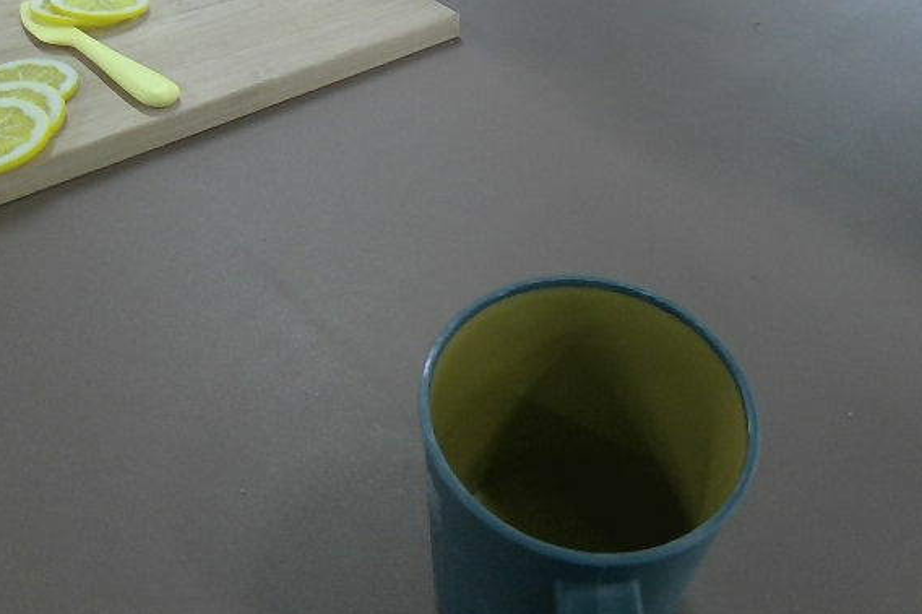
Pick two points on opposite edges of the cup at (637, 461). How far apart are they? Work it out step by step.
Actual size ≈ 7.5 cm
Edges: (427, 461), (755, 461)
Size in pixels = 755 − 427 = 328 px
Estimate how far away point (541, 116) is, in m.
0.452
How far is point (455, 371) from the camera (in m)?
0.208
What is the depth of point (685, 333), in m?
0.206
